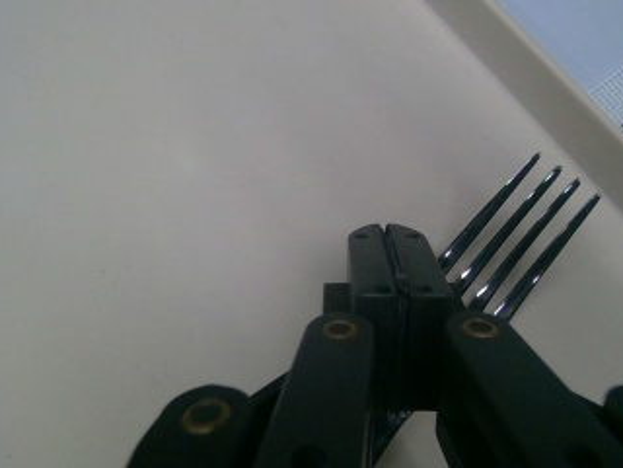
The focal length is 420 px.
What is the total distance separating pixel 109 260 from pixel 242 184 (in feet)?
0.137

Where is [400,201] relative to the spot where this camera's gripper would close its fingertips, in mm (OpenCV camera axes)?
(7, -16, 7)

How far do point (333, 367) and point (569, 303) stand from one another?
3.26 inches

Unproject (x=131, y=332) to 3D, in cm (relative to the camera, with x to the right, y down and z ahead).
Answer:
(-4.7, 2.6, 11.5)

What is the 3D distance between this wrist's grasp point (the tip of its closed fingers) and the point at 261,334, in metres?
0.037

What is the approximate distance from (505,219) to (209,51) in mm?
103

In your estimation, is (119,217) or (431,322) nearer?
(431,322)

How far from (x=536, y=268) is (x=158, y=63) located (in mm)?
128

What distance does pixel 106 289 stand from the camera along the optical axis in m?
0.119

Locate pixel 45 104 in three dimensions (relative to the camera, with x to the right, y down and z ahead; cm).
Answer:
(-8.1, -4.0, 13.5)

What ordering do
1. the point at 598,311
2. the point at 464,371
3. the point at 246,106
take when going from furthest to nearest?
the point at 246,106 > the point at 598,311 > the point at 464,371

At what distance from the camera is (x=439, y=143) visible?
121 millimetres

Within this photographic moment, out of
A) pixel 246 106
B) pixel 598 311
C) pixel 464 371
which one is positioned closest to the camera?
pixel 464 371

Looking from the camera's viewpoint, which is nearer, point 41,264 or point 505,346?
point 505,346

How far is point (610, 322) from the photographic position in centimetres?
10.4

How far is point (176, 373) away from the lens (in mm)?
112

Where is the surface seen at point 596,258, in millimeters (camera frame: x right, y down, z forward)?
(77, 7, 108)

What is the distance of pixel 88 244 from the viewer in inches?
4.82

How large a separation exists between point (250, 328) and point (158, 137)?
0.207ft

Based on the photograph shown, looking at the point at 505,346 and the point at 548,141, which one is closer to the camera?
the point at 505,346

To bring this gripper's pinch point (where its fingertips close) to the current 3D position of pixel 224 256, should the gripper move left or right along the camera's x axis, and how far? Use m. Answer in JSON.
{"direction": "left", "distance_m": 0.042}

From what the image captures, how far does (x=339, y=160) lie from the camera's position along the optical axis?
4.82 inches

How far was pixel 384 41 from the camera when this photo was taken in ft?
0.430

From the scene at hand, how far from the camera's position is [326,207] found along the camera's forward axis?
0.119m

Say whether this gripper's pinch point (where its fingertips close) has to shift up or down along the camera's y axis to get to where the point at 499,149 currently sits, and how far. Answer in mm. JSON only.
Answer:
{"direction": "up", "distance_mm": 31}

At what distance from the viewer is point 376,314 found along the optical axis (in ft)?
0.226

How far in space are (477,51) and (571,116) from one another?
3.4 centimetres
